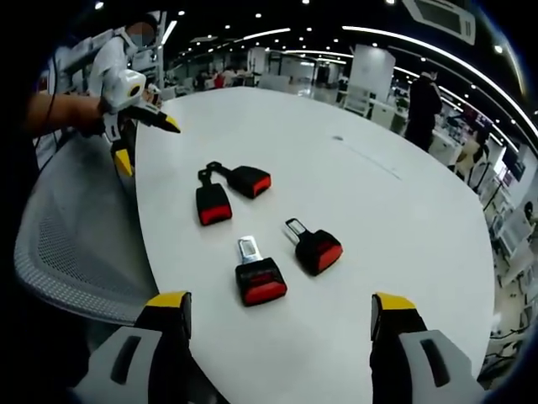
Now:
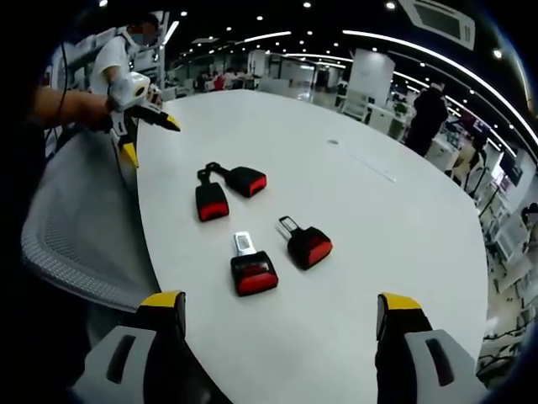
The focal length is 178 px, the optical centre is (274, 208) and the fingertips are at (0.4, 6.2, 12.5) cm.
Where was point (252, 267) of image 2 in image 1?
[259, 276]
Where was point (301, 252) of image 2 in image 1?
[310, 256]
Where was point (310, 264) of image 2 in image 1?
[320, 270]
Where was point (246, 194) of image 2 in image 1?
[250, 194]
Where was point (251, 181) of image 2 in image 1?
[255, 181]
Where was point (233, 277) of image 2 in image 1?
[238, 286]
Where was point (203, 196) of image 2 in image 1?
[205, 198]
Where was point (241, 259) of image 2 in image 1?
[247, 267]
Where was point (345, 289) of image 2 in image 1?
[355, 295]
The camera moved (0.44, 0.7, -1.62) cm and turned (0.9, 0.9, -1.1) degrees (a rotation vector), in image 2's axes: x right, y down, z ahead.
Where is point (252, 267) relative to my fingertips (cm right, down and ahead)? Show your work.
Same point in image 1: (259, 276)
Lens distortion: small
Without the rotation = (259, 276) rotated by (-0.9, -0.9, 1.1) degrees = (255, 279)
Disparity in y = 279 - 267 = 12 px
Pixels from centre = 279 - 208 = 71 px
Depth = (focal length × move down - pixels from centre × move ahead) / disparity = (178 × 0.7 - 71 × (-1.62)) / 12 = (124.6 - (-115.02)) / 12 = 239.62 / 12 = 20.0 cm
Right of the camera ≈ -2.6 cm
Down from the camera ≈ 6.9 cm
From the fingertips = (right, down, depth) - fingertips = (-2.6, 6.9, 20.0) - (0.4, 6.2, 12.5) = (-3.0, 0.7, 7.5) cm
Would the fingertips close on that exact spot? no
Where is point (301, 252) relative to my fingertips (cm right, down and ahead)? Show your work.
Same point in image 1: (310, 256)
Lens distortion: small
Without the rotation = (310, 256) rotated by (-0.9, -0.9, 1.1) degrees = (306, 260)
Disparity in y = 260 - 252 = 8 px, too small to triangulate
Estimated depth ≈ 22.7 cm
Right of the camera = (x - centre x) × depth / focal length = (301 - 274) × 22.7 / 178 = 3.4 cm
Down from the camera = (y - centre y) × depth / focal length = (252 - 208) × 22.7 / 178 = 5.6 cm
From the fingertips = (right, down, depth) - fingertips = (3.4, 5.6, 22.7) - (0.4, 6.2, 12.5) = (3.0, -0.6, 10.2) cm
Would the fingertips close on that exact spot? no
